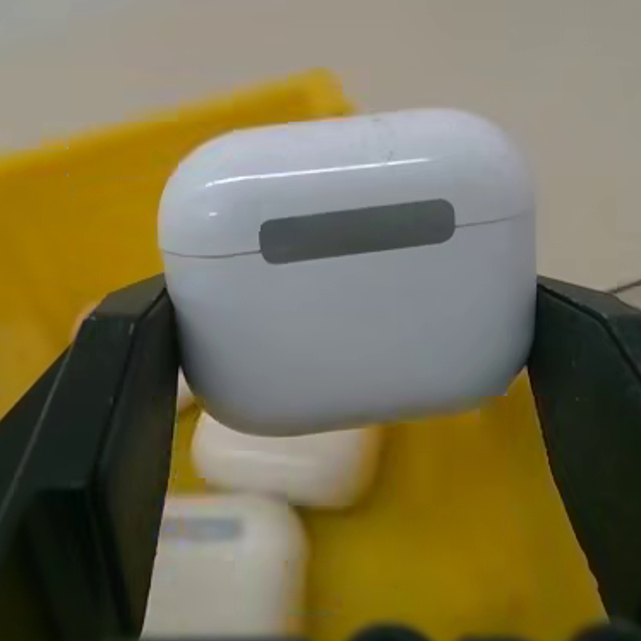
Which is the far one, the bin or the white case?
bin
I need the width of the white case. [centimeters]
4.9
